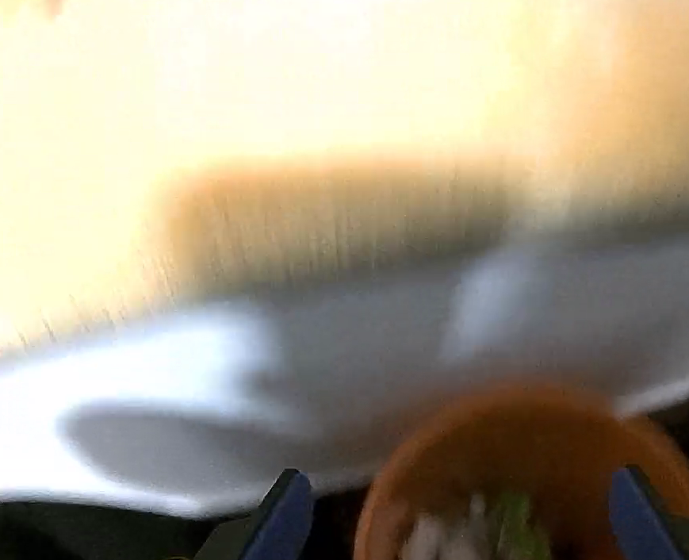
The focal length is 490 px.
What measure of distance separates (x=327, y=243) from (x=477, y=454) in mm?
310

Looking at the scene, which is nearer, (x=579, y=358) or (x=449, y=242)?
(x=449, y=242)

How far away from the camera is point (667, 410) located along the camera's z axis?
17.01 inches

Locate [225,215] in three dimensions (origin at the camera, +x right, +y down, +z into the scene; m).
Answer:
(-0.029, -0.016, 0.116)

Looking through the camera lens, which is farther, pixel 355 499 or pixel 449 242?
pixel 355 499

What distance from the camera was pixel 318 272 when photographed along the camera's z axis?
5.23 inches

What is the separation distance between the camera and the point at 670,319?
271 mm

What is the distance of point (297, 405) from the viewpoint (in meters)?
0.273

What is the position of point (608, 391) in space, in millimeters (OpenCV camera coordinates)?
(238, 99, 389)

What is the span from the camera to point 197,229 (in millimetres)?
117

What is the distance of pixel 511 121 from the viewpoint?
11.4 cm

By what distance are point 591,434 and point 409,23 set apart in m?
0.306

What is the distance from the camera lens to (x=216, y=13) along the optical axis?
134mm

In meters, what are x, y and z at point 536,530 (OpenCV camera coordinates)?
(0.182, 0.246, 0.408)

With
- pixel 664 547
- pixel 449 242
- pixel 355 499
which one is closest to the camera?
pixel 664 547

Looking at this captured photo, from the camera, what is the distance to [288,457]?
0.350 metres

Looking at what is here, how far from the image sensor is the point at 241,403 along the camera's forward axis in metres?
0.257

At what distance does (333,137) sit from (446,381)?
209mm

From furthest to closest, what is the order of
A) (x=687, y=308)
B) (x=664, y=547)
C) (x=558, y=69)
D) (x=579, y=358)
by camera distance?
1. (x=579, y=358)
2. (x=687, y=308)
3. (x=558, y=69)
4. (x=664, y=547)

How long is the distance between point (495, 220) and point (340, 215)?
0.142ft

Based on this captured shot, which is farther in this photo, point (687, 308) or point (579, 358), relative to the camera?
point (579, 358)

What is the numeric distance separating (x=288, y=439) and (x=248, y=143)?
0.805 feet

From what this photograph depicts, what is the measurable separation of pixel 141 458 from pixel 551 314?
10.76 inches
